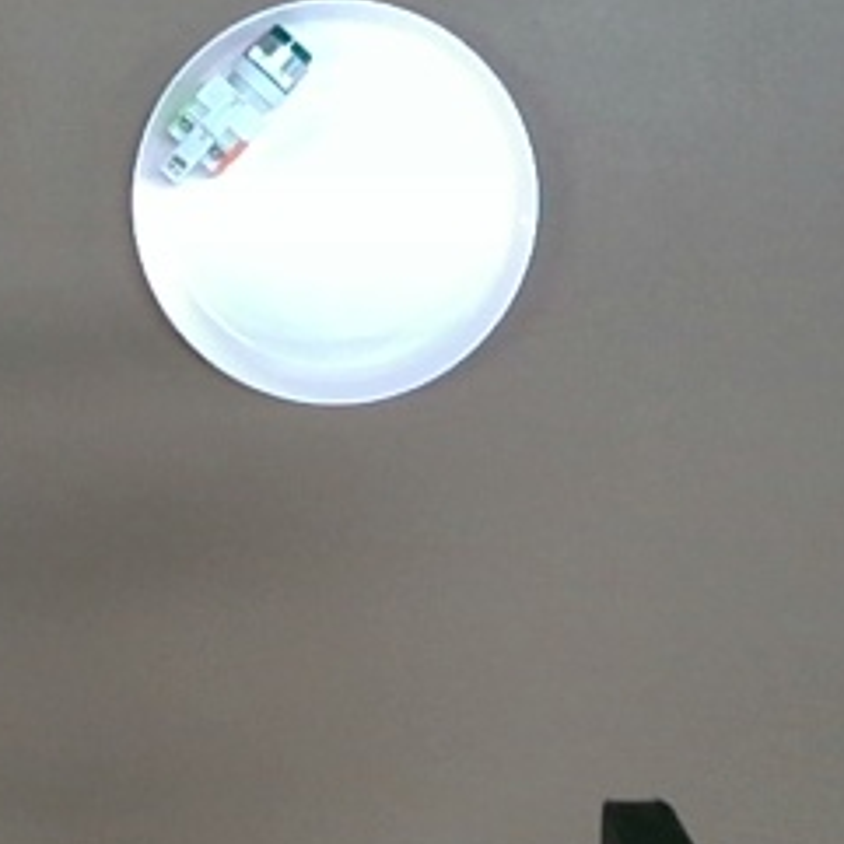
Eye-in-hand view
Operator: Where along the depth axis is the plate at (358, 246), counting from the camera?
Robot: 63.0 centimeters
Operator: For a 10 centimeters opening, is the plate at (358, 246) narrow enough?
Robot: no
